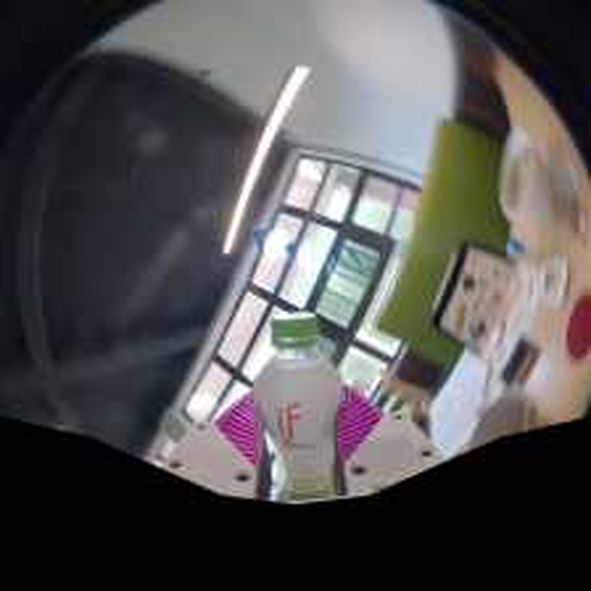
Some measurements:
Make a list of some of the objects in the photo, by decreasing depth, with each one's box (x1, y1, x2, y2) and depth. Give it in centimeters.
green partition panel: [377, 121, 509, 367], 84.0 cm
white paper sheet: [430, 348, 504, 459], 37.4 cm

